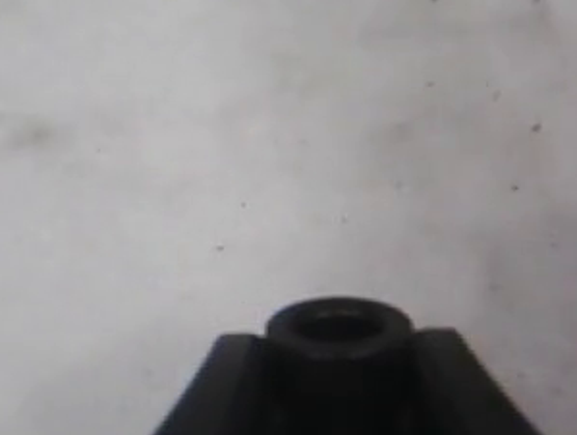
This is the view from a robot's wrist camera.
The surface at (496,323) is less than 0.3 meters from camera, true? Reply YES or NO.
YES

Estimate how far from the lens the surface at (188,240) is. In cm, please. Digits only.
18.0

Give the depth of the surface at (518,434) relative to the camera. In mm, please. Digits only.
91

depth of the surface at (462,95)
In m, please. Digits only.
0.166

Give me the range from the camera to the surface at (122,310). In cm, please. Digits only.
18.6

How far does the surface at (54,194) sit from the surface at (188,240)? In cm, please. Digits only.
2.6

